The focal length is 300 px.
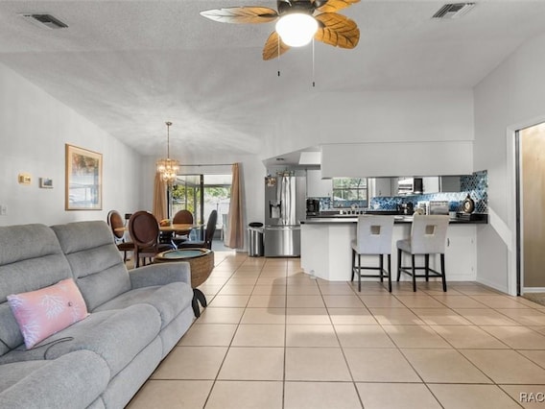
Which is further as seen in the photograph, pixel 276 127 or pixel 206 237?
pixel 276 127

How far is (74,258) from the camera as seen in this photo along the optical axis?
7.34ft

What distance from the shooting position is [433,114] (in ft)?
14.5

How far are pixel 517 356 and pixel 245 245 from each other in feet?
18.8

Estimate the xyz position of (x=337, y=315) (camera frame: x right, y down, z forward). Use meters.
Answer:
(0.66, 1.12, 3.01)

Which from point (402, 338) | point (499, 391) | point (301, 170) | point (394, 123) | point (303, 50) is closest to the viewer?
point (499, 391)

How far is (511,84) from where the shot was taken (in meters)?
3.50

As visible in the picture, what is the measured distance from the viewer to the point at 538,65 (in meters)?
3.09

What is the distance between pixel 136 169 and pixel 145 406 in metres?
6.65

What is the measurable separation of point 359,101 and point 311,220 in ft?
6.40

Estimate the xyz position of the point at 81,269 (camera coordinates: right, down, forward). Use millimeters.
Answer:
(-1389, 472, 2243)

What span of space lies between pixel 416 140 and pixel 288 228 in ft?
10.1

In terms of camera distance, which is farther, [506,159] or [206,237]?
[206,237]

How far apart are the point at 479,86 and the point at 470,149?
34.4 inches

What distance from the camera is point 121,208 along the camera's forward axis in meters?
6.76

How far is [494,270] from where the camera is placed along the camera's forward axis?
3834 mm

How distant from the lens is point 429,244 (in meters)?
3.78

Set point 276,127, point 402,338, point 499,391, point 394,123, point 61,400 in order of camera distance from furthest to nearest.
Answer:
point 276,127 → point 394,123 → point 402,338 → point 499,391 → point 61,400

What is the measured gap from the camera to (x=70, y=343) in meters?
1.50

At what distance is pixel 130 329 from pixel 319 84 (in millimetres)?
3848

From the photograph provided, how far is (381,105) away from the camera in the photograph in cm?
449

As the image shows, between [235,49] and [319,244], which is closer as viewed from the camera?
[235,49]

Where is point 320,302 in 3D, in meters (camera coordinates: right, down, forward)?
(0.56, 1.12, 3.39)
